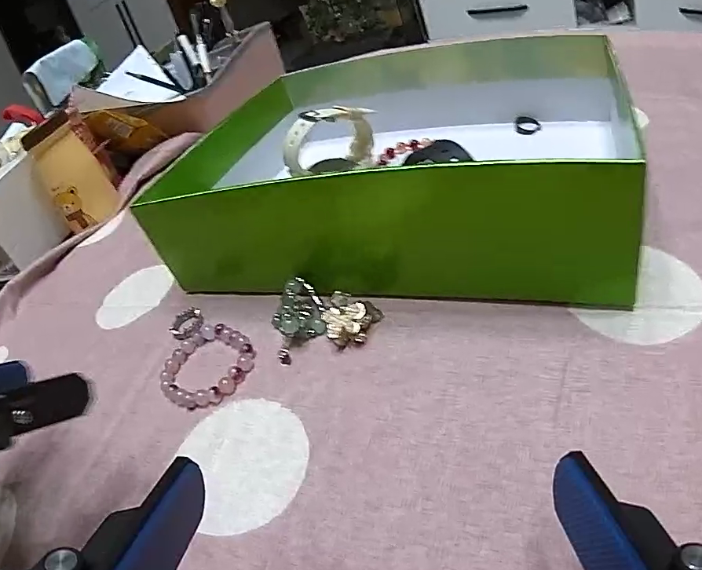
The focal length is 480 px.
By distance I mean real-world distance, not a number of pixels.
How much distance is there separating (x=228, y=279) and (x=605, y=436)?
0.222 m

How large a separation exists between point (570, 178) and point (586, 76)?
202 mm

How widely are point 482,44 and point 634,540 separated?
341mm

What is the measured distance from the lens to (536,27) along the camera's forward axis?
157.5cm

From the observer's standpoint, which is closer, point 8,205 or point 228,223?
point 228,223

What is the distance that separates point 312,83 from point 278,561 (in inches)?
14.38

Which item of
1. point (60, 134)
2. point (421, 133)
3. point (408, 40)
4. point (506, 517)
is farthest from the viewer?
point (408, 40)

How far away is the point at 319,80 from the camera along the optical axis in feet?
1.281

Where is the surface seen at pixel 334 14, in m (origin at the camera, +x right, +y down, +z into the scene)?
(-0.089, -1.180, 1.870)

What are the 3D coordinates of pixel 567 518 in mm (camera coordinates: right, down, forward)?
(51, 54, 96)

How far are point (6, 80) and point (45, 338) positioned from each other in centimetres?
386.3

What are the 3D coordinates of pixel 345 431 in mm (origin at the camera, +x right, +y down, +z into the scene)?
(-3, 61, 195)

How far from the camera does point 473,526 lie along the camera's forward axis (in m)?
0.146

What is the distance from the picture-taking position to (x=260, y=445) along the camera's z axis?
0.663 feet

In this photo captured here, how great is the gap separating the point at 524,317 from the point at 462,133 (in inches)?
8.06

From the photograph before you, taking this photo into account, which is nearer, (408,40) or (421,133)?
(421,133)

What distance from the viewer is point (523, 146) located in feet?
1.061

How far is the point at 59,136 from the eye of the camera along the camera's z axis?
43.8 cm

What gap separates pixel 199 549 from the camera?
0.170 meters

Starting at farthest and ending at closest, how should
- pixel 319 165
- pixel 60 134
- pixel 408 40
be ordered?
1. pixel 408 40
2. pixel 60 134
3. pixel 319 165

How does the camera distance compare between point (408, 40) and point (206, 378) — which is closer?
point (206, 378)

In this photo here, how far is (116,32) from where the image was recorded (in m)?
2.490

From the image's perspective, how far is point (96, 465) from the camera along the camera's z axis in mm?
223
